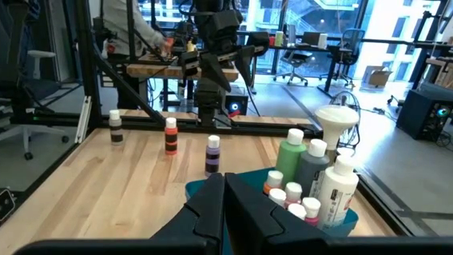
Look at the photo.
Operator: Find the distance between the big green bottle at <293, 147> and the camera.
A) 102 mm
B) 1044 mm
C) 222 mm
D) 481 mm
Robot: D) 481 mm
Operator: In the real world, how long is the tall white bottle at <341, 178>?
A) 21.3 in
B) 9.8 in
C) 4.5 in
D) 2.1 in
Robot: C) 4.5 in
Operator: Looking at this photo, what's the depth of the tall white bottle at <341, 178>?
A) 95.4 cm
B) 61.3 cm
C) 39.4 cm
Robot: C) 39.4 cm
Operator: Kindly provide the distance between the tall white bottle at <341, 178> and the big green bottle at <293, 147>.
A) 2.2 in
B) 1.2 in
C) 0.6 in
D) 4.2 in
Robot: D) 4.2 in
